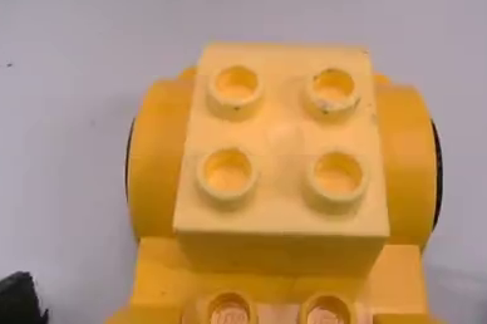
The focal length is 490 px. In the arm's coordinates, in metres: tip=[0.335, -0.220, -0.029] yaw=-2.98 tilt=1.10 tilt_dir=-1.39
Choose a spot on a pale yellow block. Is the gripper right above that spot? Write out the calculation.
Pale yellow block: pixel (283, 178)
Where the gripper would land: (276, 298)
Offset right in the image ≈ 0.003 m
Offset up in the image ≈ 0.010 m
Image right, in the arm's axes = (cos(yaw), sin(yaw)) = (cos(-2.98), sin(-2.98)) = (-0.987, -0.161)
Image up, in the arm's axes = (-sin(yaw), cos(yaw)) = (0.161, -0.987)
Move = offset right * image right + offset up * image up = 0.003 * (-0.987, -0.161) + 0.010 * (0.161, -0.987) = (-0.001, -0.010) m
New position = tip + move = (0.335, -0.220) + (-0.001, -0.010) = (0.334, -0.230) m
Length of the move = sqrt((-0.001)^2 + (-0.010)^2) = 0.010 m
Lined up (within 0.02 m)? 0.010 < 0.02, so yes
